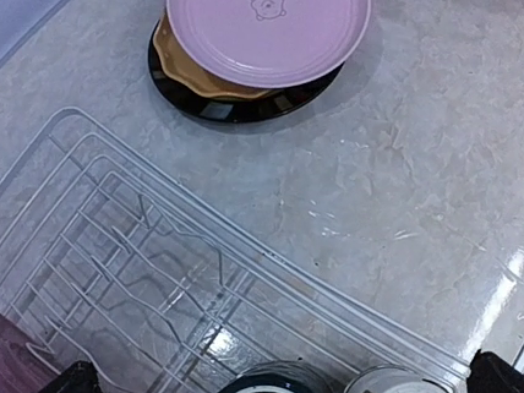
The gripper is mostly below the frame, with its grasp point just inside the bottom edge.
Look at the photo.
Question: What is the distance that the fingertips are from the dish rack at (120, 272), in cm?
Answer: 33 cm

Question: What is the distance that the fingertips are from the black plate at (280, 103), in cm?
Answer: 34 cm

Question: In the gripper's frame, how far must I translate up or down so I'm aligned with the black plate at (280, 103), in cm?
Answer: down by 4 cm

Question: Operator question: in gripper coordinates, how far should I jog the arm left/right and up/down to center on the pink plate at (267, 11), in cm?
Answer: left by 1 cm, up by 5 cm

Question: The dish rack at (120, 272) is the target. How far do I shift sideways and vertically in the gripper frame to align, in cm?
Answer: left by 15 cm, down by 17 cm

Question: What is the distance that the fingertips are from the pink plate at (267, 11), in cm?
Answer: 38 cm

